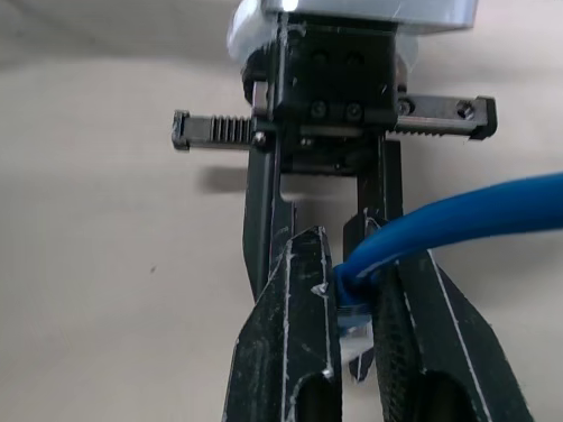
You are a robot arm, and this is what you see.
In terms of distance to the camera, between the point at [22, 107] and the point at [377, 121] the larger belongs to the point at [22, 107].
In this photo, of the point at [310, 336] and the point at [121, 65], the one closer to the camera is the point at [310, 336].
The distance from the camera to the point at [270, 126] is 12.1 cm.
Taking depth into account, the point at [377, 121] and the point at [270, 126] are 2.9 cm apart.
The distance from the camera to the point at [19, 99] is 19.2 cm.
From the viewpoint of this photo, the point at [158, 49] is 21.1 cm away.
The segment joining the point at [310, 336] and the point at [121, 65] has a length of 18.2 cm.
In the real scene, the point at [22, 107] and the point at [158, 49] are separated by 6.4 cm, point to point.
